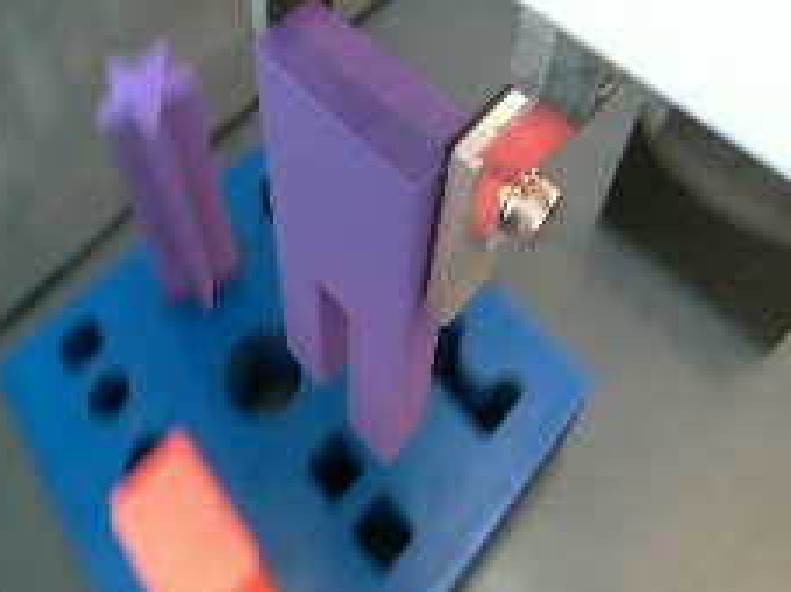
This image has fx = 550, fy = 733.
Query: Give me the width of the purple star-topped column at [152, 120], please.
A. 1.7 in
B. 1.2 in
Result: A.
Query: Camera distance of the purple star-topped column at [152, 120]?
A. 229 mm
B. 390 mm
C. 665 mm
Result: A.
